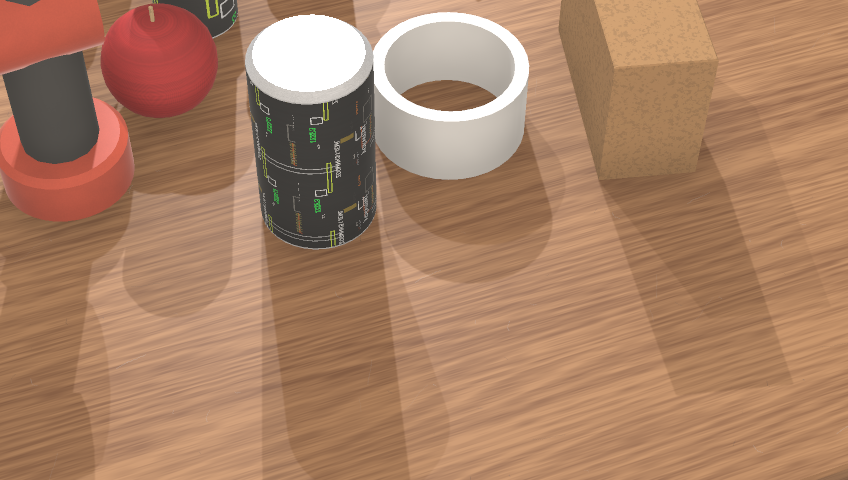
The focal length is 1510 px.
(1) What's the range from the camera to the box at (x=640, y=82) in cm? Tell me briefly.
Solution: 82.8 cm.
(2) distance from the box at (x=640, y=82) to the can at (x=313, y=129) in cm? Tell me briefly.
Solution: 18.6 cm or so.
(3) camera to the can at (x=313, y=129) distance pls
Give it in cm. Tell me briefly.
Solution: Approximately 77.2 cm.
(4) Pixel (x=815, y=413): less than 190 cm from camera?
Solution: Yes.
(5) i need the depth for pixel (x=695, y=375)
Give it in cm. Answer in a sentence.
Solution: That's 79.6 cm.
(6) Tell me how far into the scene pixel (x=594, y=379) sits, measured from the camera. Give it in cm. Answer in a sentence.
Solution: I'd estimate 79.4 cm.
